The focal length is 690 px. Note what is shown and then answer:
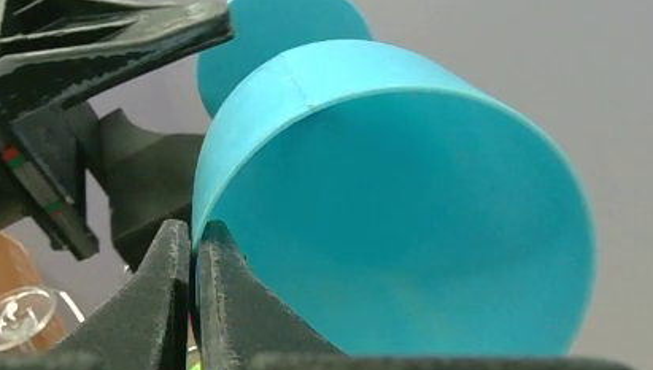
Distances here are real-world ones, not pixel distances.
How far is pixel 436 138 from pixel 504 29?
0.53m

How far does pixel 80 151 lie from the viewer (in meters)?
0.28

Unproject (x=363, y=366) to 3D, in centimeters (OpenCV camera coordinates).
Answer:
(0.2, 0.9, 3.5)

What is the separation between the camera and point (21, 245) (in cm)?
78.9

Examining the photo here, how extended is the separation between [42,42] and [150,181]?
0.07 m

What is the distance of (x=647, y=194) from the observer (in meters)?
0.67

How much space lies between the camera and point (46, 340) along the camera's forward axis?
46.5 centimetres

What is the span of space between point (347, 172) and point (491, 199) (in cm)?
3.9

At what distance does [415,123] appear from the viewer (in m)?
0.18

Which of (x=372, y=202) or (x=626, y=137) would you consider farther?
(x=626, y=137)

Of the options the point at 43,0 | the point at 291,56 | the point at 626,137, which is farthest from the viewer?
the point at 626,137

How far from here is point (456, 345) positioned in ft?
0.58

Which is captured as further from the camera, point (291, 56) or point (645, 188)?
point (645, 188)

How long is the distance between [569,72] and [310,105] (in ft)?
1.89

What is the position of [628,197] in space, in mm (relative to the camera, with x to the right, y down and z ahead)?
(266, 10, 676)

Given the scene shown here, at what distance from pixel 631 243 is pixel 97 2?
0.59m

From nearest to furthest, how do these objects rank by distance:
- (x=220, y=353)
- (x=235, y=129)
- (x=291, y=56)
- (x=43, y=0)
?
(x=220, y=353) < (x=235, y=129) < (x=291, y=56) < (x=43, y=0)

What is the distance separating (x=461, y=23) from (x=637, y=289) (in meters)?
0.30

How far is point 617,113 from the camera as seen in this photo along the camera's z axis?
2.128 ft

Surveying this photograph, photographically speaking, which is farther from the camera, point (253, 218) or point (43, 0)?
point (43, 0)

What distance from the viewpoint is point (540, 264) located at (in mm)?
167

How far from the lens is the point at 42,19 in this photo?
25.4cm

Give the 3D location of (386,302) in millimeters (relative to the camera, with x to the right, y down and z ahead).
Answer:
(15, 31, 188)
